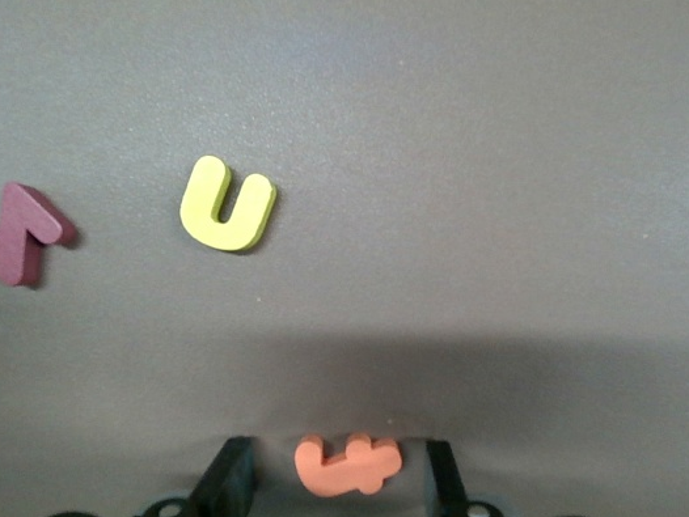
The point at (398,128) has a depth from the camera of 0.156 metres.
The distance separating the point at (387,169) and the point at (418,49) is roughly 0.038 metres.
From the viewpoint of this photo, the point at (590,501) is 0.152 metres away.
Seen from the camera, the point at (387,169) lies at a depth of 0.156 metres.
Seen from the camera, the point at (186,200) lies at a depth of 0.149 metres.
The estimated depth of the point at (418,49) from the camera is 0.155 metres.
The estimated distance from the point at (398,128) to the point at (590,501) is 0.132 metres.
